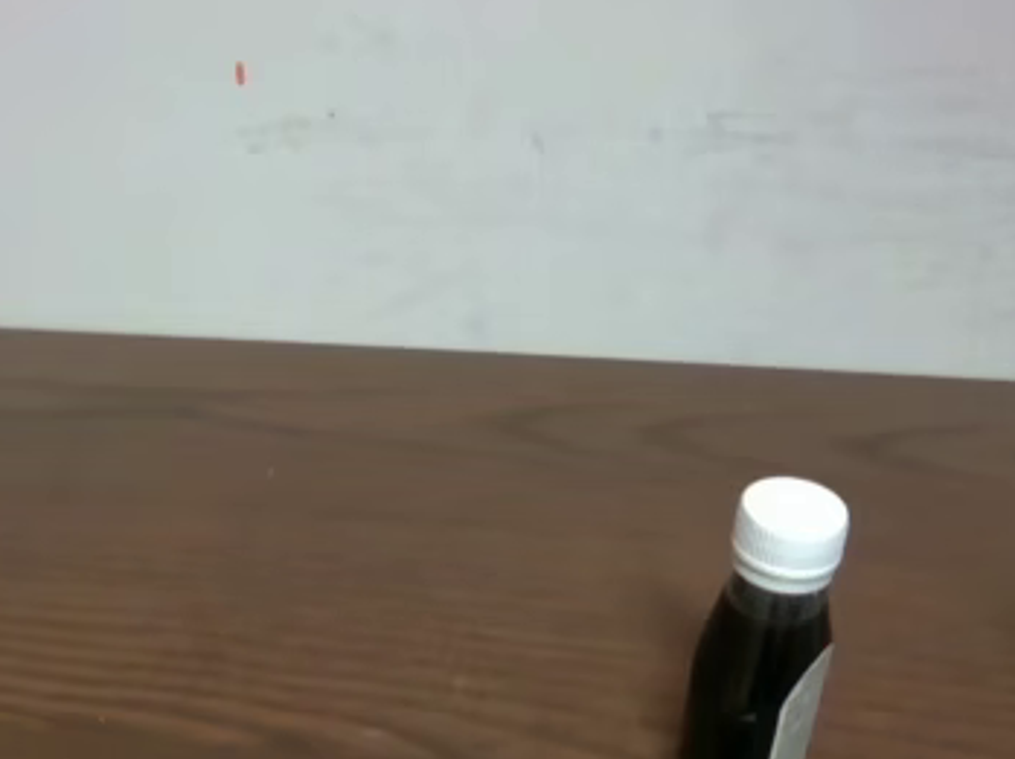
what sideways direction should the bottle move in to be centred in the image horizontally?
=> left
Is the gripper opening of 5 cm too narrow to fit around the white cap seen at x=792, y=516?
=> Nope.
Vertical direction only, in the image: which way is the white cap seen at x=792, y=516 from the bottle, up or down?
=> up
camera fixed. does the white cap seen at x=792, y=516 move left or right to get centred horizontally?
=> left
